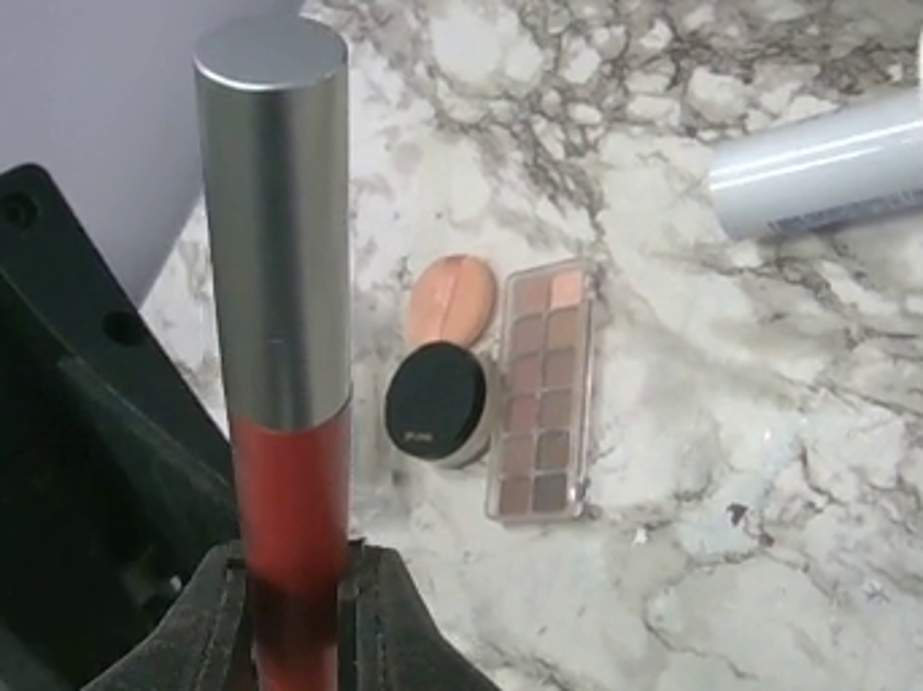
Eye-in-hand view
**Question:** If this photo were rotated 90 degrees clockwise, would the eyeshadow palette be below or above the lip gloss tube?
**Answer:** Below.

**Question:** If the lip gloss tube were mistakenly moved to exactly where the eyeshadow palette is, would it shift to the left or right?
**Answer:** Right.

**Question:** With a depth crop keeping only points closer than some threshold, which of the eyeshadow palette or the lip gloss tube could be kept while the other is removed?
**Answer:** The lip gloss tube.

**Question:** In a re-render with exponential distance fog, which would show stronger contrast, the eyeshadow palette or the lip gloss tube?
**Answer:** The lip gloss tube.

